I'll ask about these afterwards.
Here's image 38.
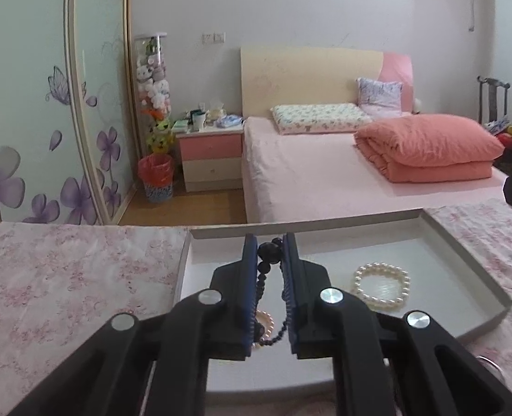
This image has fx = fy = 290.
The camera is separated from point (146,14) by 1.670 metres.
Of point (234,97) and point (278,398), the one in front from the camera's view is point (278,398).
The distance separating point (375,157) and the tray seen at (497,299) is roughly 1.215 metres.
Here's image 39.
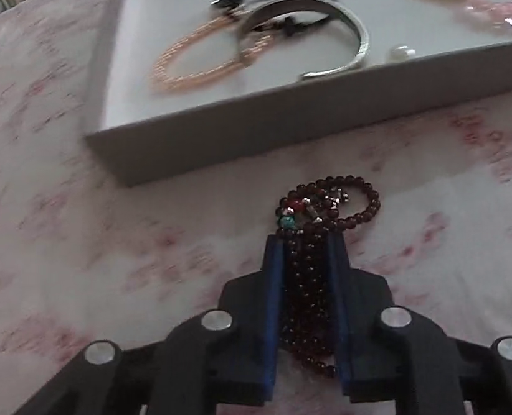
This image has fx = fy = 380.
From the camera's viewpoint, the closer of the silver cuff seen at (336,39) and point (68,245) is point (68,245).
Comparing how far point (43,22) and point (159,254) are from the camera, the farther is point (43,22).
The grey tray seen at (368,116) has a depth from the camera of 0.144 metres.
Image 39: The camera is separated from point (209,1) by 0.218 metres.
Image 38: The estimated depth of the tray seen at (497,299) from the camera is 0.207 metres.
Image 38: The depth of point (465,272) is 0.265 metres.
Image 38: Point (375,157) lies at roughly 1.317 metres from the camera.
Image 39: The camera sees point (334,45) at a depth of 0.179 metres.
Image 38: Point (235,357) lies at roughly 0.071 metres from the camera.
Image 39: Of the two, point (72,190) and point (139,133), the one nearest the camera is point (139,133).
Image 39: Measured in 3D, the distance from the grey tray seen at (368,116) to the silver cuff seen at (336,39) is 0.063 metres.
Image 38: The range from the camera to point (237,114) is 2.122 metres.
